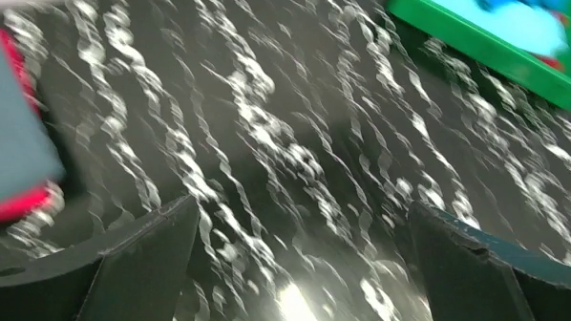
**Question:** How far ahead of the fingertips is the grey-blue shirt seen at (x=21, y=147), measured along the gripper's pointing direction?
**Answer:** 15.8 cm.

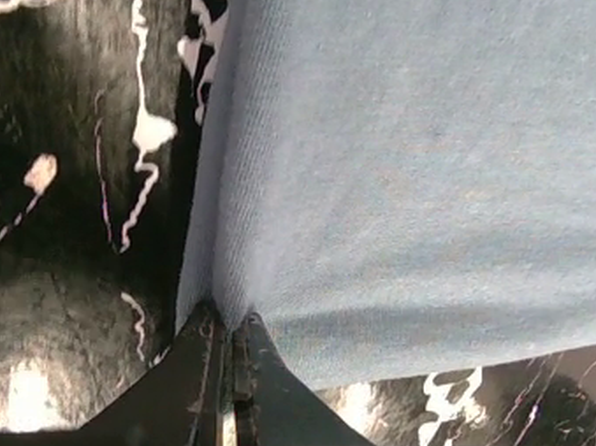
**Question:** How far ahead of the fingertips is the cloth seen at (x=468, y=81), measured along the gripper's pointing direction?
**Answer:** 3.9 cm.

